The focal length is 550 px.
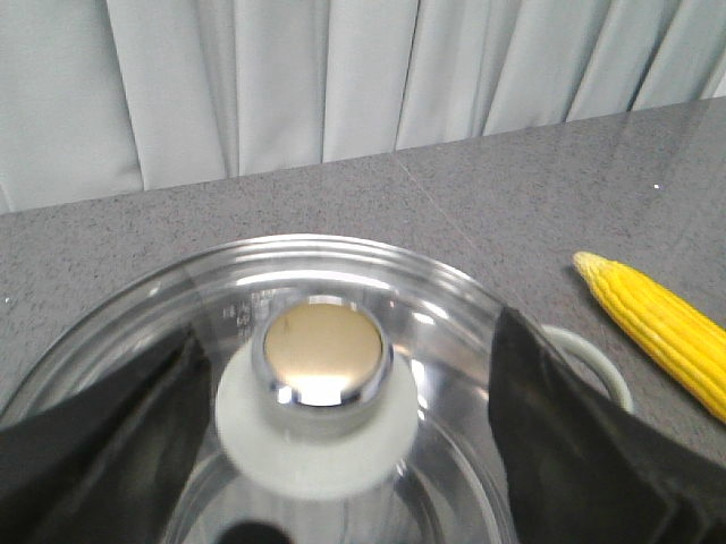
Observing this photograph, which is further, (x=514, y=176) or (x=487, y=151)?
(x=487, y=151)

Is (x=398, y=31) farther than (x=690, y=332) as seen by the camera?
Yes

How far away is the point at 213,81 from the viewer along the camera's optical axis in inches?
20.34

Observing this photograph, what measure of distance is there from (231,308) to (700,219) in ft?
1.77

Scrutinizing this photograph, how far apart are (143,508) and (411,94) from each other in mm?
584

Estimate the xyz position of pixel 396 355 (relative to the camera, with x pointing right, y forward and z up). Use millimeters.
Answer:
(12, 209, -41)

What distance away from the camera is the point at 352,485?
171 millimetres

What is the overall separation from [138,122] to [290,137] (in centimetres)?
15.5

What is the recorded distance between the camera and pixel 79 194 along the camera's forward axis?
52.7 centimetres

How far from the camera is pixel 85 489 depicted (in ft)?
0.23

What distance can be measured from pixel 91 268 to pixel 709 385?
48.1 centimetres

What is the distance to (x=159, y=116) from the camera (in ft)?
1.66

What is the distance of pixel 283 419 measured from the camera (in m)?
0.17

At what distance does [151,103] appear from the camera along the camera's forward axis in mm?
495

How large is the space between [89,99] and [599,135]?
607mm

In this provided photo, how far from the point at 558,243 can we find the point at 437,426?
31.6 centimetres

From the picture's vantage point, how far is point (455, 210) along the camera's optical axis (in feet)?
1.90

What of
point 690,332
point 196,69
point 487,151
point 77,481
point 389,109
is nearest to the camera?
point 77,481

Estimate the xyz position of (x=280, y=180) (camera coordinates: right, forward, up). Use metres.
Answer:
(-0.089, 0.592, 0.071)

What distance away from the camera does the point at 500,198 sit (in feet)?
1.98

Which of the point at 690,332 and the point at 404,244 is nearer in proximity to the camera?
the point at 690,332

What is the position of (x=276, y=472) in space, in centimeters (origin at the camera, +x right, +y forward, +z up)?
(-2.7, 17.1, -6.9)

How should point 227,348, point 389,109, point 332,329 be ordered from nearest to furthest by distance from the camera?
point 332,329 < point 227,348 < point 389,109
